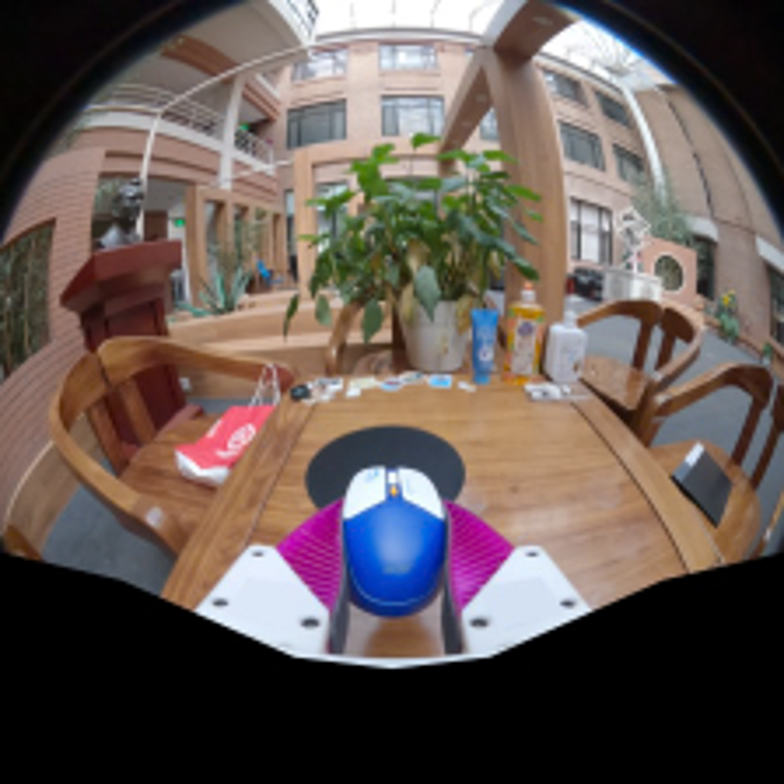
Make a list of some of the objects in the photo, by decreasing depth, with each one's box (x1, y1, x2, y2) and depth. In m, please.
wooden chair: [578, 301, 704, 434]; 0.940 m
potted green plant: [301, 144, 542, 371]; 0.838 m
blue tube: [472, 308, 497, 385]; 0.597 m
white plastic bottle: [546, 312, 588, 385]; 0.592 m
red and white bag: [175, 368, 280, 486]; 0.581 m
orange liquid bottle: [504, 280, 546, 385]; 0.576 m
black round mouse pad: [304, 427, 466, 508]; 0.425 m

